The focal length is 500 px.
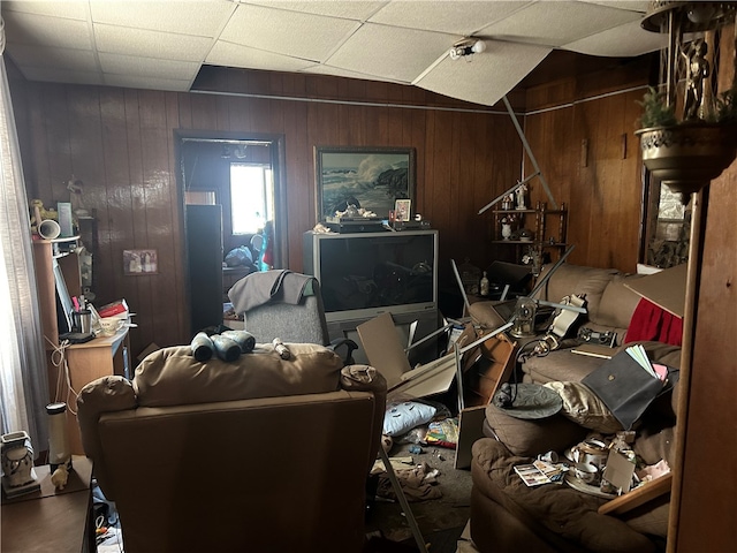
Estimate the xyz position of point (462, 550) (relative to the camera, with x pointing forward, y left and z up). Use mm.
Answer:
(2191, -407, -1187)

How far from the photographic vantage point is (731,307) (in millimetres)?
939

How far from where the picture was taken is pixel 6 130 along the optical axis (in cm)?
240

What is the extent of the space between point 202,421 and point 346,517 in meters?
0.68

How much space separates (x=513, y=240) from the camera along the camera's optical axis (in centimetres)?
504

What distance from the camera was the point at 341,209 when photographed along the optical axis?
4.64m

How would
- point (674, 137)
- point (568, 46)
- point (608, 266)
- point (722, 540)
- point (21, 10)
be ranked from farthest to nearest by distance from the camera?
1. point (608, 266)
2. point (568, 46)
3. point (21, 10)
4. point (722, 540)
5. point (674, 137)

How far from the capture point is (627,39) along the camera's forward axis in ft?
9.16

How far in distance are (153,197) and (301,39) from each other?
1961 millimetres

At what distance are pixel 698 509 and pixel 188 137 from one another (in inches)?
161

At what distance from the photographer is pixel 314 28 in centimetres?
263

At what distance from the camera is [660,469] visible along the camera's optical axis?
2090 mm

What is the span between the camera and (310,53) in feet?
10.2

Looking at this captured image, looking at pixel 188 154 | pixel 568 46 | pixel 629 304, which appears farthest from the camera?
pixel 188 154

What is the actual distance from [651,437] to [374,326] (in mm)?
2208

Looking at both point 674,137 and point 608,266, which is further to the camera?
point 608,266

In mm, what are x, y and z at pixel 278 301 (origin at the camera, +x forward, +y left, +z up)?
(3545, 635, -174)

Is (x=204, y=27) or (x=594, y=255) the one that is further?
(x=594, y=255)

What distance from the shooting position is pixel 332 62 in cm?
332

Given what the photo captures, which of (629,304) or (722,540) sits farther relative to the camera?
(629,304)

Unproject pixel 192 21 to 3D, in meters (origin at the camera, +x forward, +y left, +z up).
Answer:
(2.48, 0.86, 1.25)

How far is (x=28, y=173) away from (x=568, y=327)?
13.5 ft

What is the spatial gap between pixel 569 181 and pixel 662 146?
13.9 feet
